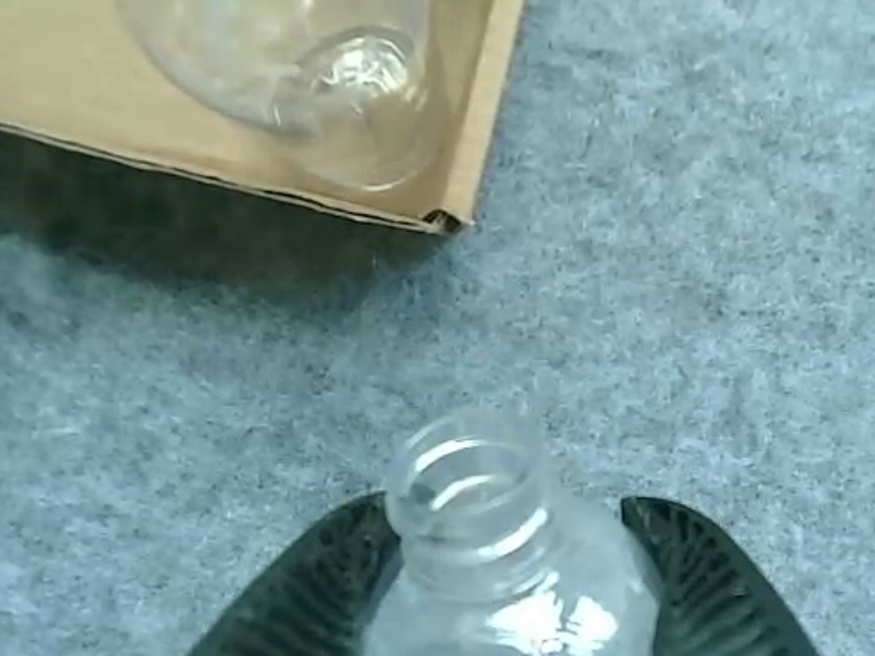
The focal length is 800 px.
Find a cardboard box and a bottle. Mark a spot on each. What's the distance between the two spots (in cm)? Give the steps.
Cardboard box: at (57, 73), depth ≈ 17.9 cm
Bottle: at (287, 25), depth ≈ 18.3 cm
Difference in the image plane ≈ 5.2 cm
Depth difference = 18.3 - 17.9 = 0.4 cm
Total distance = √(difference in the image plane² + depth difference²) = √(5.2² + 0.4²) = 5.2 cm
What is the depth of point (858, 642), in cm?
21.0
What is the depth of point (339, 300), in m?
0.19
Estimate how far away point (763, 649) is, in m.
0.09
